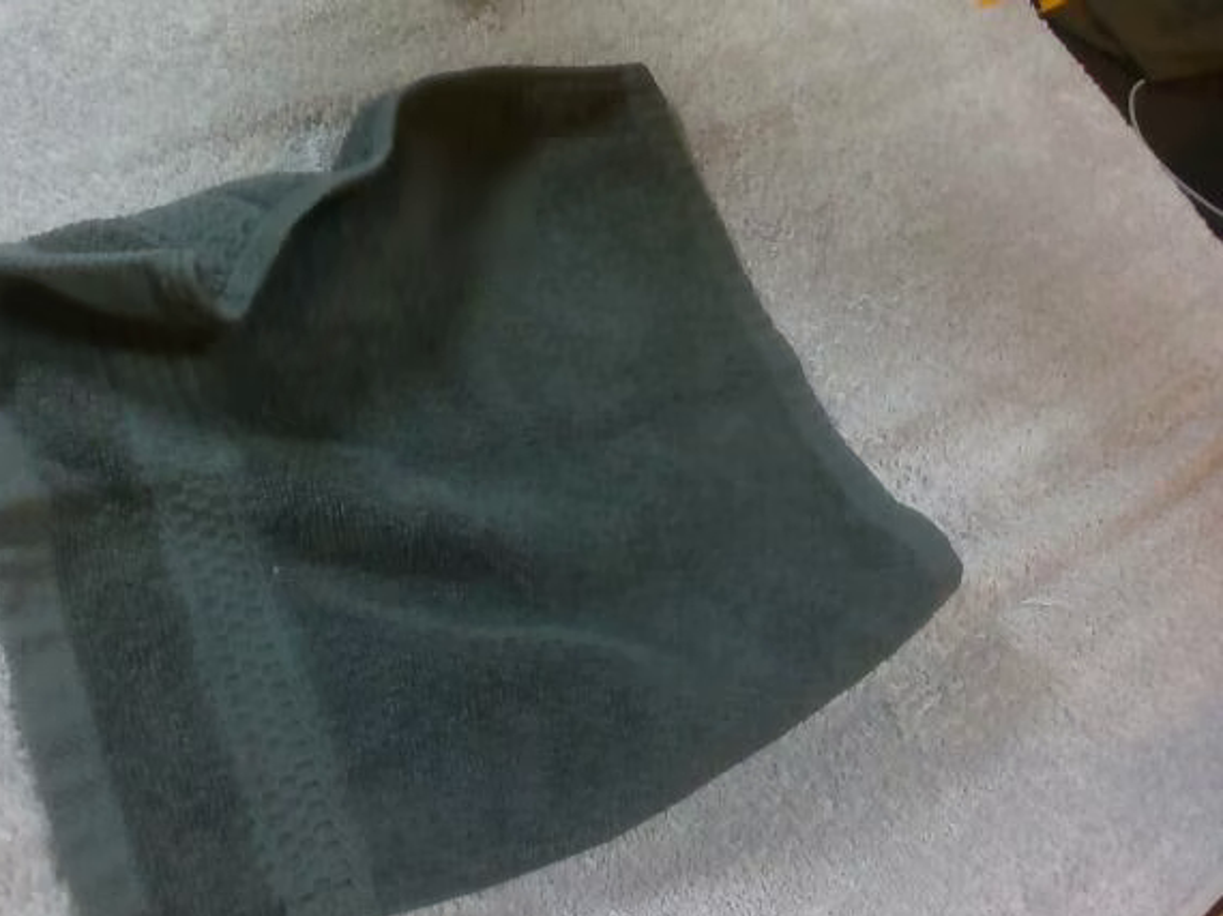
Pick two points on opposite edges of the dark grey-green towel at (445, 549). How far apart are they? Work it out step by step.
True span ~ 22.5 cm
Opposite edges: (304, 174), (562, 856)
Apparent span = sqrt((562 - 304)**2 + (856 - 174)**2) = 729 px
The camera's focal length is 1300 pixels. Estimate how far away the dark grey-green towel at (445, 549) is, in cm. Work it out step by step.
Depth = focal length * true span / apparent span = 1300 * 22.5 / 729 = 40.1 cm
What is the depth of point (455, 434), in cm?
40.4
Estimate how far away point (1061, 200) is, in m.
0.56
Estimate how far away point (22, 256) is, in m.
0.37
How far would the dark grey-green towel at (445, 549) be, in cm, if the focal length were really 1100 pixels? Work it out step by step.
Depth = focal length * true span / apparent span = 1100 * 22.5 / 729 = 34.0 cm
